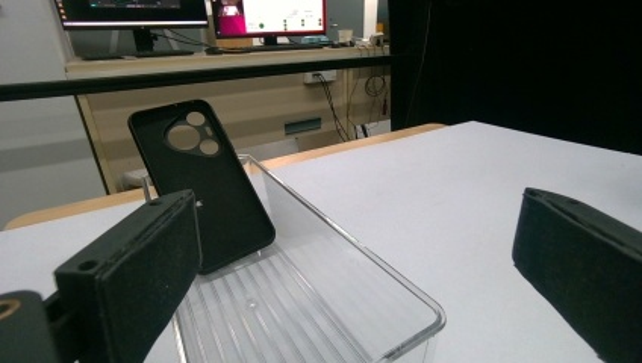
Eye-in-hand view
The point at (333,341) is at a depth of 20.9 cm.
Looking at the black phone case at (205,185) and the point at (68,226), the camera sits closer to the black phone case at (205,185).
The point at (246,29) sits 174.4 cm from the camera.
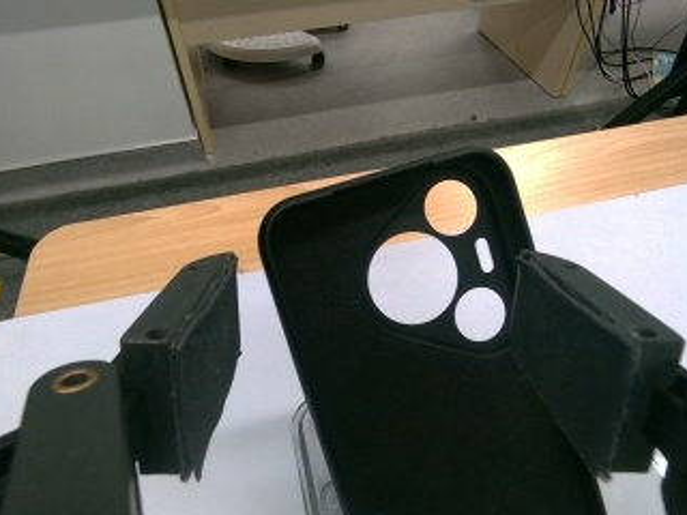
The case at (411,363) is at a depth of 14.4 cm.
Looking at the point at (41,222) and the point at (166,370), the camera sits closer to the point at (166,370).
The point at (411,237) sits 29.2 cm from the camera.
